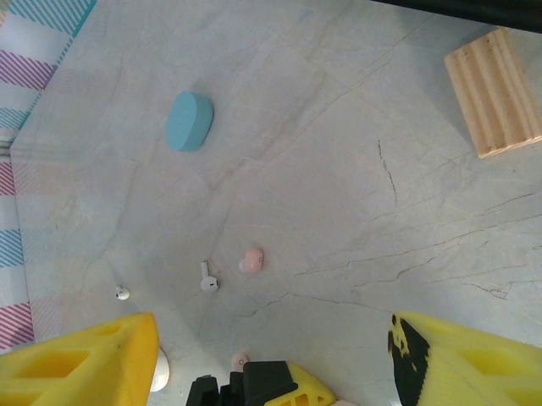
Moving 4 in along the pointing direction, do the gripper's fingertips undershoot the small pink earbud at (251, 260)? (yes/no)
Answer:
Yes.
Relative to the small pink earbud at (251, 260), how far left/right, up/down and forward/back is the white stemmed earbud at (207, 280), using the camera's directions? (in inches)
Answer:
1.7 in left / 1.0 in down / 1.6 in forward.
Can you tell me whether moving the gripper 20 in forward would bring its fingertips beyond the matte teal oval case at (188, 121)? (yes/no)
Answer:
Yes.
